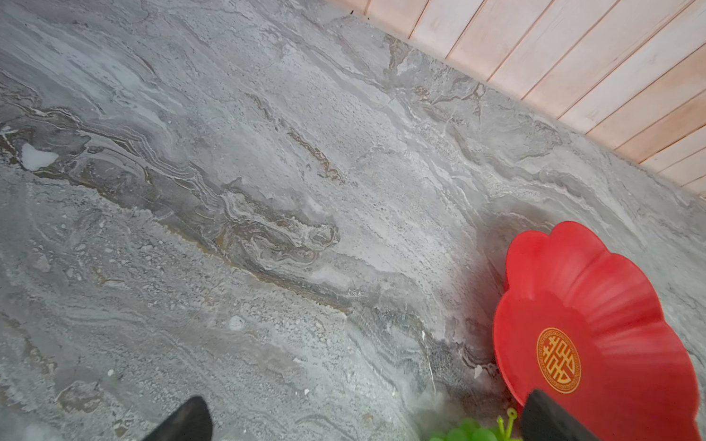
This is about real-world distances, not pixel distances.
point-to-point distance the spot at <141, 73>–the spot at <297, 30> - 17.0cm
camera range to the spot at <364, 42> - 40.7cm
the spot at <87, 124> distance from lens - 25.9cm
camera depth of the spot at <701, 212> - 55.2cm
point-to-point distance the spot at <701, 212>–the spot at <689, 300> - 21.8cm
